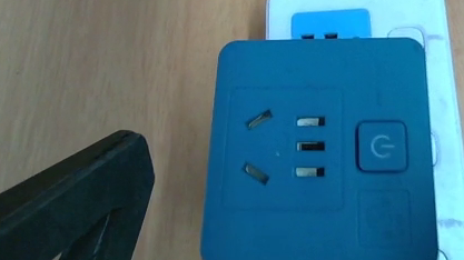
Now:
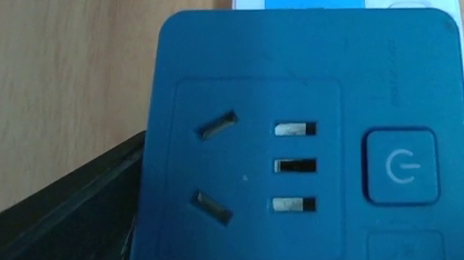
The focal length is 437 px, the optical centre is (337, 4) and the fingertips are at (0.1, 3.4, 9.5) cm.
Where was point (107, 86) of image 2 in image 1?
[182, 87]
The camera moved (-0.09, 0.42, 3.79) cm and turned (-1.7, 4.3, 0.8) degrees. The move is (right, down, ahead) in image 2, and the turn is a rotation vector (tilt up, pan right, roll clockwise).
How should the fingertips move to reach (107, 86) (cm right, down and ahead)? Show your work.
Match in image 1: (182, 87)
Lens distortion: small
With the camera's turn undone = (182, 87) rotated by (1.7, -4.3, -0.8) degrees = (146, 78)
Shift in x = 146 - 107 = 39 px
Pixels from centre = 146 - 337 = -191 px
Depth = (focal length × move right - pixels from centre × move ahead) / shift = (437 × (-0.09) - (-191) × 3.79) / 39 = (-39.33 - (-723.89)) / 39 = 684.56 / 39 = 17.6 cm
Right of the camera = (x - centre x) × depth / focal length = (107 - 337) × 17.6 / 437 = -9.3 cm
Down from the camera = (y - centre y) × depth / focal length = (86 - 4) × 17.6 / 437 = 3.3 cm
Offset = (right, down, depth) - fingertips = (-9.3, 3.3, 17.6) - (0.1, 3.4, 9.5) = (-9.4, -0.1, 8.1) cm
If I closed now, would that point be between the fingertips? no
